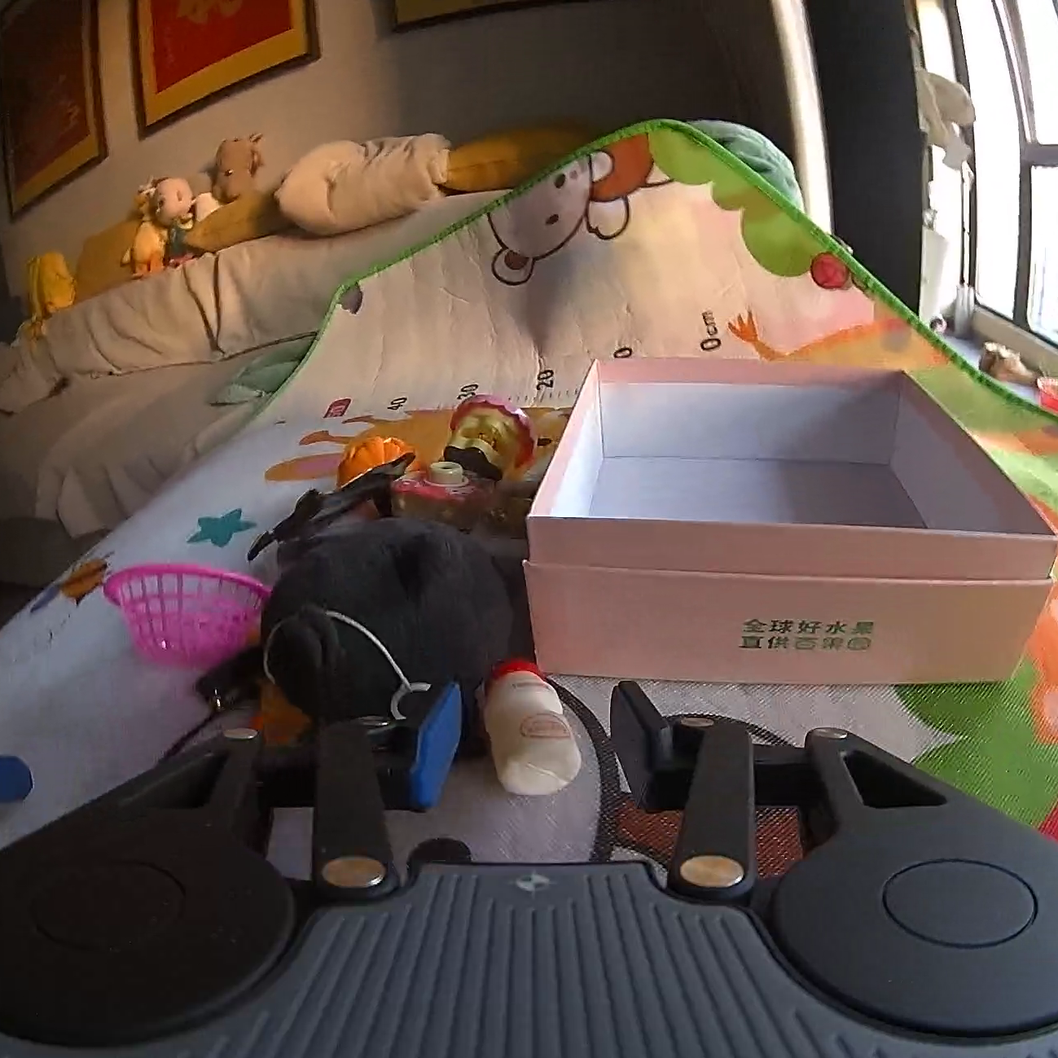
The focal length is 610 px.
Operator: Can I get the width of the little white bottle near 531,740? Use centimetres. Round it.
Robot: About 3 cm.
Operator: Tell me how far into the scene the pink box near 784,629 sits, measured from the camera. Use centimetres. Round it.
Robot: The camera is 19 cm from the pink box near 784,629.
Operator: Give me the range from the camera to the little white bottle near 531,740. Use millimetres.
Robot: Approximately 175 mm.
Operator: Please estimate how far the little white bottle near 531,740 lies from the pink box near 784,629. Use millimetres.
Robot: I get 93 mm.
